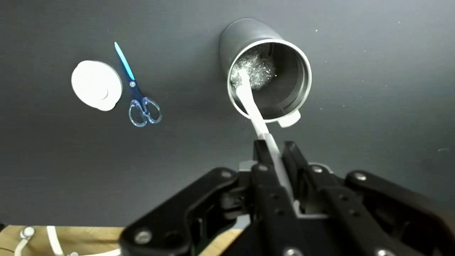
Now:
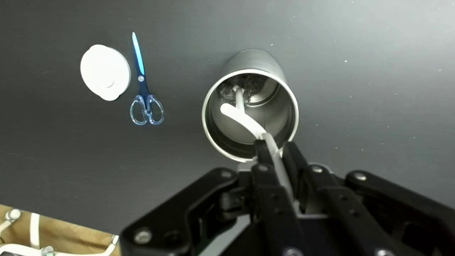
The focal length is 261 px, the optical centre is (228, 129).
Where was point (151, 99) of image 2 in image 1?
[146, 101]
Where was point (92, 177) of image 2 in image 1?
[107, 182]
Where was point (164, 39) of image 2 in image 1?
[146, 43]
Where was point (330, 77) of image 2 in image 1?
[305, 48]
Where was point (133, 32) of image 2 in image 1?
[115, 42]
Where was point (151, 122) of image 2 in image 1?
[151, 122]
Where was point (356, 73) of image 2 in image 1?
[327, 40]
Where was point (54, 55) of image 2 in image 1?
[44, 78]
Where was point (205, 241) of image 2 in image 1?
on the gripper
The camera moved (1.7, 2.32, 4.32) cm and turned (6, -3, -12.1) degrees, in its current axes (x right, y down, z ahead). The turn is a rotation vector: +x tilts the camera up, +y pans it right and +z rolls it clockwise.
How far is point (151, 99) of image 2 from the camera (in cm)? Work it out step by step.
Match in image 1: (146, 101)
Lens distortion: small
Corrected for the turn = (146, 101) rotated by (-6, 3, 12.1) degrees = (166, 114)
Shift in x = 166 − 151 = 15 px
Pixels from centre = 166 − 228 = -62 px
Depth = (focal length × move right − pixels from centre × move ahead) ÷ shift = (261 × 1.7 − (-62) × 4.32) ÷ 15 = (443.7 − (-267.84)) ÷ 15 = 711.54 ÷ 15 = 47.4 cm
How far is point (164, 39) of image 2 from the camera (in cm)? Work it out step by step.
Match in image 1: (146, 43)
Lens distortion: small
Corrected for the turn = (146, 43) rotated by (-6, 3, 12.1) degrees = (179, 60)
Shift in y = 60 − 39 = 21 px
Pixels from centre = 60 − 129 = -69 px
Depth = (focal length × move down − pixels from centre × move ahead) ÷ shift = (261 × 2.32 − (-69) × 4.32) ÷ 21 = (605.52 − (-298.08)) ÷ 21 = 903.6 ÷ 21 = 43.0 cm
